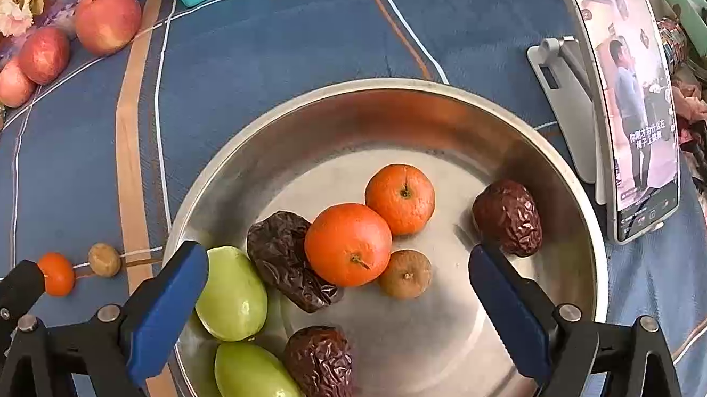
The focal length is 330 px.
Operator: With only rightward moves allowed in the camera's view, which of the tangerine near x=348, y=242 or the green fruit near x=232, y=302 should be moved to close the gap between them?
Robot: The green fruit
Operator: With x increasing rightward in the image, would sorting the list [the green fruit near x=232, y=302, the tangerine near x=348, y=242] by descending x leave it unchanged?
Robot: No
